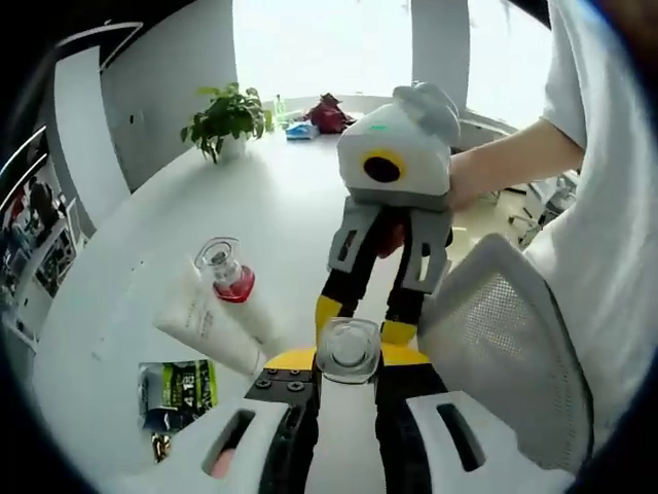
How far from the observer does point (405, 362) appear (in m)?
0.080

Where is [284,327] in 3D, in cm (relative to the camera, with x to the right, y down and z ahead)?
(-6.9, 11.4, 28.8)

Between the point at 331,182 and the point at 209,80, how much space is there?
7.667 feet

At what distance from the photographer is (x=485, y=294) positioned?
0.217 metres

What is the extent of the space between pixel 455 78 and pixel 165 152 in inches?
140.12

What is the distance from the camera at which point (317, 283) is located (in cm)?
34.6

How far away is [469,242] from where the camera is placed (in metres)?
1.504

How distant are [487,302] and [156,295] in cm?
55.2

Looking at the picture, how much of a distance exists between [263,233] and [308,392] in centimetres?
41.0

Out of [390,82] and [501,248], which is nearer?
[501,248]

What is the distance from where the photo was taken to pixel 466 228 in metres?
1.627

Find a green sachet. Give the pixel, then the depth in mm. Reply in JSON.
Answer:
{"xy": [180, 386], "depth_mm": 202}

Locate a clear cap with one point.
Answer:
(348, 348)

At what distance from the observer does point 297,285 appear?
0.343 metres

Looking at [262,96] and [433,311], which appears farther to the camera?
[262,96]

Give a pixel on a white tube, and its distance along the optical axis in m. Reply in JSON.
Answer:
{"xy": [206, 324], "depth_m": 0.139}

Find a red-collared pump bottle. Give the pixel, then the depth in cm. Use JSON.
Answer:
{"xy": [228, 273], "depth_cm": 17.2}

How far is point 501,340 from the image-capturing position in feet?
0.615

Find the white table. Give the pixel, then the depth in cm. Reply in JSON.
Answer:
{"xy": [278, 196], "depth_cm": 55.3}

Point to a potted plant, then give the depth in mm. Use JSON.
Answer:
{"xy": [226, 118], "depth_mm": 653}

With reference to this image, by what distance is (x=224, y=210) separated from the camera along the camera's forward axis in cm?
51.7

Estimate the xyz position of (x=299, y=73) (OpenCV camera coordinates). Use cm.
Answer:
(-34.0, -174.7, 166.7)

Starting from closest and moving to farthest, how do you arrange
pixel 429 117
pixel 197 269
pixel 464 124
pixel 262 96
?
pixel 429 117 → pixel 197 269 → pixel 464 124 → pixel 262 96
